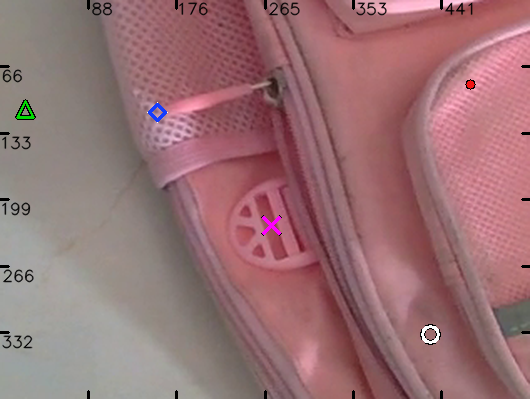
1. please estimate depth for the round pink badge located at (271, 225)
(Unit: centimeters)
23.3
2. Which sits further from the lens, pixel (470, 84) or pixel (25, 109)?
pixel (25, 109)
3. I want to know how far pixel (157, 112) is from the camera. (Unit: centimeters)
22.2
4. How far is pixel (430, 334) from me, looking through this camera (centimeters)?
21.4
